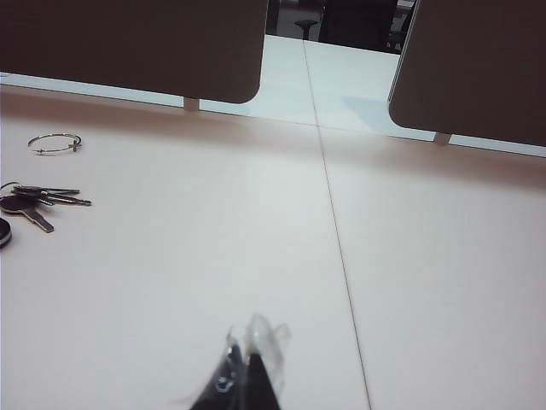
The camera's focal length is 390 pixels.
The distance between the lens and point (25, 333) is 0.241 m.
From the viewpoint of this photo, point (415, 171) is 0.523 m away.
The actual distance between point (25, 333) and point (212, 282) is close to 0.122 m.
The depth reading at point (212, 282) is 0.300 m.
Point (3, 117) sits 0.488 m from the camera.
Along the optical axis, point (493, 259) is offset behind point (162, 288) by 0.090 m.
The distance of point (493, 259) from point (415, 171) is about 0.178 m.
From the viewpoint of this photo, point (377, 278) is 0.329 m away.
